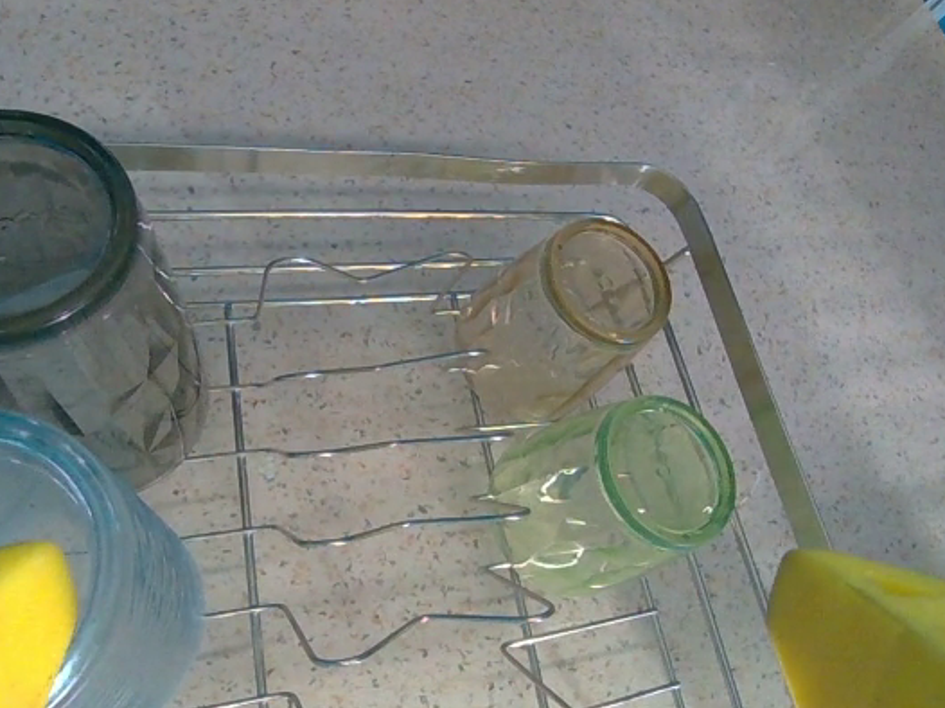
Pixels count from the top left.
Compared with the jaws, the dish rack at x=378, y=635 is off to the left.
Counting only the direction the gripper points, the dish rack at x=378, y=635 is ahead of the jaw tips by 14 cm.
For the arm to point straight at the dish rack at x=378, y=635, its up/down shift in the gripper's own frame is 18 cm down.
